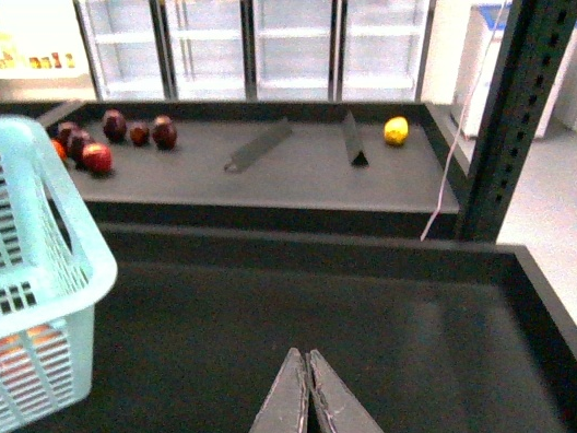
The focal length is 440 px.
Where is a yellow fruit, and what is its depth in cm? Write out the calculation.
Location: (396, 130)
Edge pixels: (396, 116), (396, 147)
Size in pixels = 147 - 116 = 31 px
Physical size: about 9.0 cm
Distance = focal length * physical size / size in pixels = 440 * 9.0 / 31 = 127.7 cm
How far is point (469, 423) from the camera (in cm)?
52.5
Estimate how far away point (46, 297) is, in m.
0.511
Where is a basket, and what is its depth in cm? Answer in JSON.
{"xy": [7, 274], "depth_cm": 52.9}
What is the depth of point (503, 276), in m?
0.724
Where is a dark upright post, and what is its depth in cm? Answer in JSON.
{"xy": [514, 121], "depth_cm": 60.6}
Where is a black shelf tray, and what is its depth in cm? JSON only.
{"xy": [355, 317], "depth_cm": 68.3}
